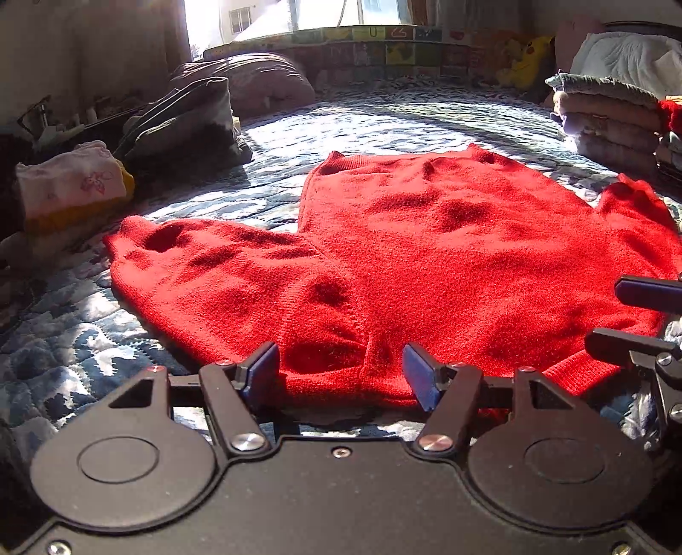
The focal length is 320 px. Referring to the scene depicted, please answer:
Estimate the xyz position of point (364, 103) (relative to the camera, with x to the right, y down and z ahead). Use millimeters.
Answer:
(84, -666, 1110)

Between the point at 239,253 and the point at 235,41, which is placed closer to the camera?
the point at 239,253

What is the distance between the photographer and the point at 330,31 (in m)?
1.350

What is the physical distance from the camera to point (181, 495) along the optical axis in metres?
0.039

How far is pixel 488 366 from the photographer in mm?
146

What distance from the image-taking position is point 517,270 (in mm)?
197

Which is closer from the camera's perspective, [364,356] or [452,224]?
[364,356]

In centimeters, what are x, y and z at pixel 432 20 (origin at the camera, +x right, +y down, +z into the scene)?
(51.3, -144.9, 132.8)

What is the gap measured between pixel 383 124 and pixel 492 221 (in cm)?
52.0

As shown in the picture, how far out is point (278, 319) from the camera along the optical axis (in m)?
0.175

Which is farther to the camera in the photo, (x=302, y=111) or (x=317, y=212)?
(x=302, y=111)

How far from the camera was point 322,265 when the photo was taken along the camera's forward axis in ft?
0.691

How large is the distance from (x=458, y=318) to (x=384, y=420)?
7.4 centimetres

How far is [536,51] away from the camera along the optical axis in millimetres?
1189

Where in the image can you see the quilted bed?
(350, 124)

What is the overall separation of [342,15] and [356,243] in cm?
174.4

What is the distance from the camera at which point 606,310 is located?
15.8cm

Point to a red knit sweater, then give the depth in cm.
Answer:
(426,256), 21.6 cm

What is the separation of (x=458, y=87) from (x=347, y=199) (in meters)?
1.635
